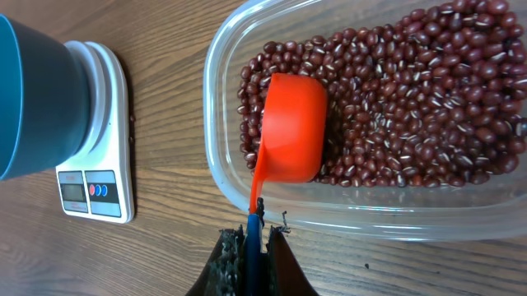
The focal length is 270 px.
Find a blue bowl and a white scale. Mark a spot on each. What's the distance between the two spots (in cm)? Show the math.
Blue bowl: at (44, 93), depth: about 23.7 cm
White scale: at (94, 179), depth: about 32.2 cm
Difference across the image: about 8.8 cm
Depth difference = 32.2 - 23.7 = 8.5 cm
Straight-line distance = sqrt(difference across the image^2 + depth difference^2) = sqrt(8.8^2 + 8.5^2) = 12.2 cm
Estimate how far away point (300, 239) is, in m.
0.203
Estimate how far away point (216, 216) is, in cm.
24.7
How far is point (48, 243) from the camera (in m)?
0.437
